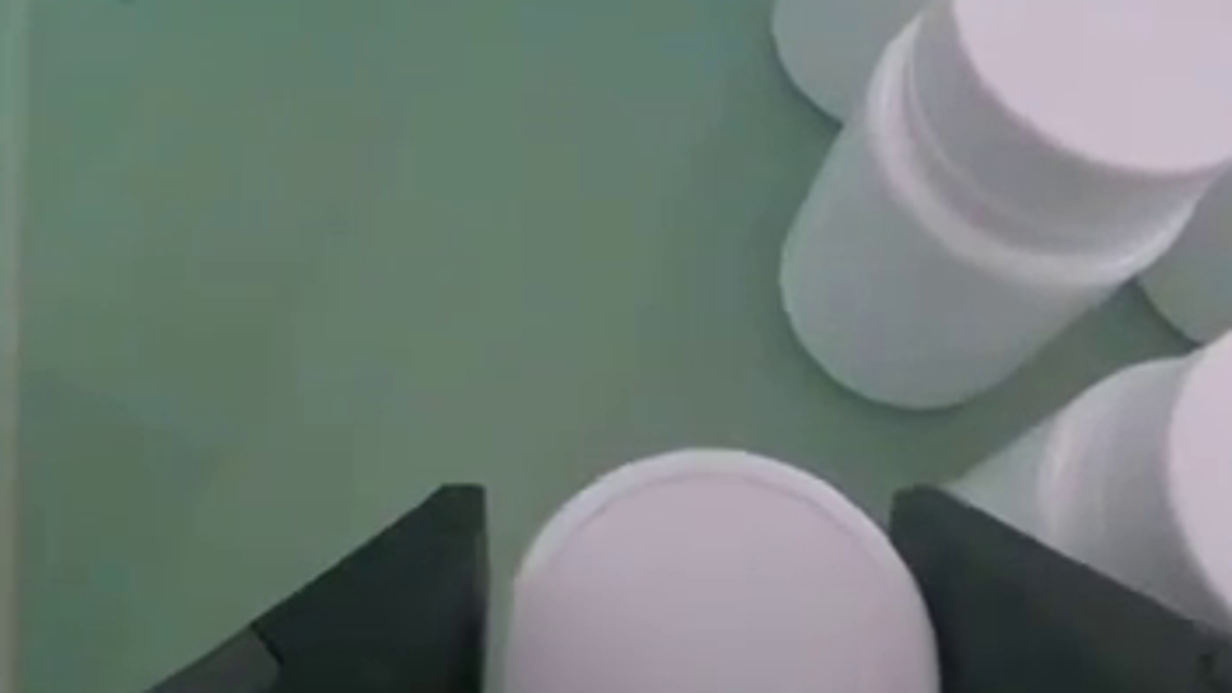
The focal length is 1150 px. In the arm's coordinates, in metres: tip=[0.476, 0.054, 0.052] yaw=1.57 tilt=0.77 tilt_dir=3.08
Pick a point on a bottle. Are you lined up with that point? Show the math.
Bottle: at (722, 670)
Where the gripper would land if lowered straight down: (684, 578)
Error right in the picture ≈ 0.000 m
Error up in the picture ≈ -0.011 m
Picture right, in the arm's axes = (cos(yaw), sin(yaw)) = (cos(1.57), sin(1.57)) = (0.001, 1.000)
Picture up, in the arm's axes = (-sin(yaw), cos(yaw)) = (-1.000, 0.001)
Move = error right × picture right + error up × picture up = 0.000 × (0.001, 1.000) + (-0.011) × (-1.000, 0.001) = (0.011, 0.000) m
New position = tip + move = (0.476, 0.054) + (0.011, 0.000) = (0.487, 0.054) m
Length of the move = √(0.011² + 0.000²) = 0.011 m
Lined up (within 0.02 m)? 0.011 < 0.02, so yes
